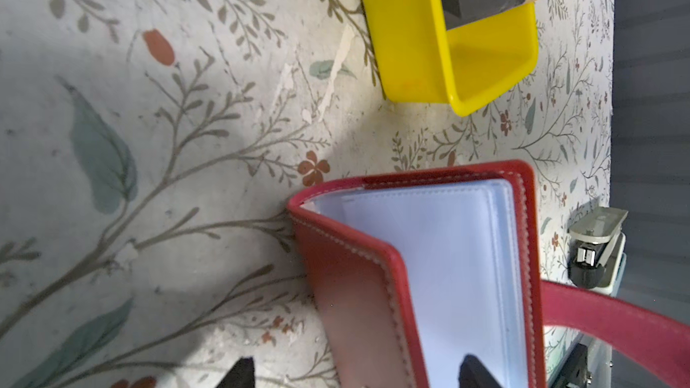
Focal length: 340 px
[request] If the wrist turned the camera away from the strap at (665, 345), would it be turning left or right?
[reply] left
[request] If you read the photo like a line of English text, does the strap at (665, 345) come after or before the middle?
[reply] after
